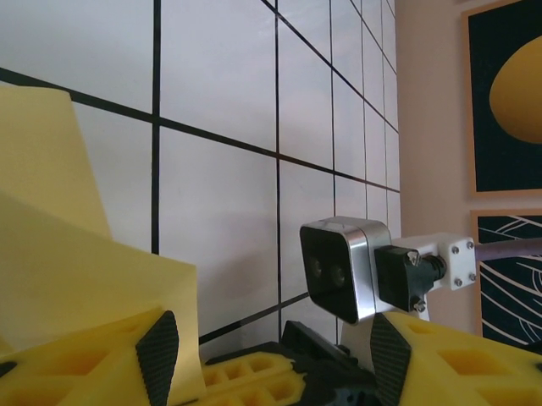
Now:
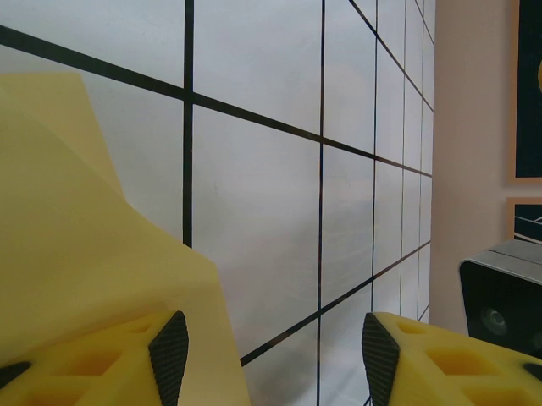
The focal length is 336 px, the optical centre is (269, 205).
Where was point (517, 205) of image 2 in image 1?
[479, 217]
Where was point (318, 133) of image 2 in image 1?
[274, 150]
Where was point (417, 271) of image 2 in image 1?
hidden
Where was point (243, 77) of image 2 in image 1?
[203, 105]
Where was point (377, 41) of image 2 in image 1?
[332, 72]
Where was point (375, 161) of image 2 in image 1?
[334, 176]
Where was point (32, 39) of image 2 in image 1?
[39, 82]
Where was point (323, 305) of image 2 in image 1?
[283, 300]
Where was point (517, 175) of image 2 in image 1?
[478, 189]
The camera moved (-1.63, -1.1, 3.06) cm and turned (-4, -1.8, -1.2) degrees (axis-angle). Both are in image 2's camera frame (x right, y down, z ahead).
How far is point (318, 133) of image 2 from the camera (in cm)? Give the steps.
Match in image 1: (274, 150)
Lens distortion: small
Corrected for the turn = (274, 150) rotated by (4, 1.8, 1.2) degrees = (286, 126)
Disparity in x = 286 − 318 = -32 px
Pixels from centre = 286 − 269 = 17 px
Depth = (focal length × move right − pixels from centre × move ahead) ÷ disparity = (336 × (-1.63) − 17 × 3.06) ÷ (-32) = (-547.68 − 52.02) ÷ (-32) = -599.7 ÷ (-32) = 18.7 cm
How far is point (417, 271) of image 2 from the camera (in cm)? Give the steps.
Match in image 1: hidden, so can't triangulate
Depth by eye ≈ 43.7 cm
